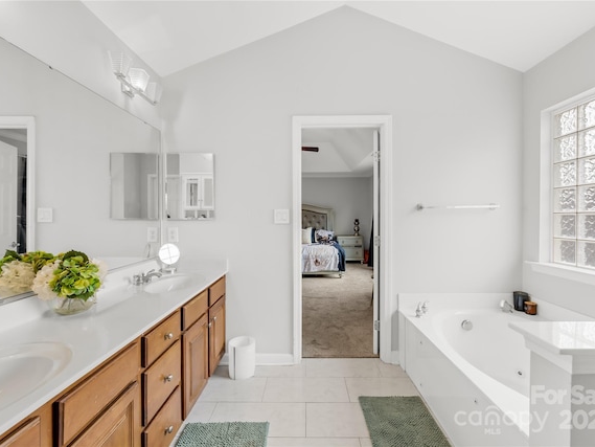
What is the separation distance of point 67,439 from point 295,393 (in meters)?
1.51

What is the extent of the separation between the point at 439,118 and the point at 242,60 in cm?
168

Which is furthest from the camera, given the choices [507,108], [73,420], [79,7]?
[507,108]

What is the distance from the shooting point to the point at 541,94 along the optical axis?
2.21 meters

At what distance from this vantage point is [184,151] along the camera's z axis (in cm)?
247

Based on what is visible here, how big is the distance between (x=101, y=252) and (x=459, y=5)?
2.81 m

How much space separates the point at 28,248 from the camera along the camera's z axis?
1289 mm

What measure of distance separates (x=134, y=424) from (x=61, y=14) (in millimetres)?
1953

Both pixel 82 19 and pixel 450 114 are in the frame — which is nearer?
pixel 82 19

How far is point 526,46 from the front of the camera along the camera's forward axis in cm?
213

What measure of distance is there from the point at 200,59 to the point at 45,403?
2.42m

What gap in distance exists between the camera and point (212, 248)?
2.48m

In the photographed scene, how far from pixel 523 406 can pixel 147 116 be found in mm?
2863

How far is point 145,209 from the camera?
2.28 metres

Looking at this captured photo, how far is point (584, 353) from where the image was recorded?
0.72 metres

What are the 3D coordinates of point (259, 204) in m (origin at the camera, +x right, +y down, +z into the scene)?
(-0.31, -0.16, 2.47)

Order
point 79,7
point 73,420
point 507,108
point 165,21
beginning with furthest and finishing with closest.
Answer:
1. point 507,108
2. point 165,21
3. point 79,7
4. point 73,420

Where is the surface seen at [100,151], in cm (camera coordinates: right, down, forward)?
(-115, -42, 178)

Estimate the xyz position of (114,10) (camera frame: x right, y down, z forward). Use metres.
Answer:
(-1.10, -1.27, 1.82)

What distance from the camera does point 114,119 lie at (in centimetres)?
193

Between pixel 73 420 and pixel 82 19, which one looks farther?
pixel 82 19

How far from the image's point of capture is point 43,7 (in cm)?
142

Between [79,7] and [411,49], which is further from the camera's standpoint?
[411,49]
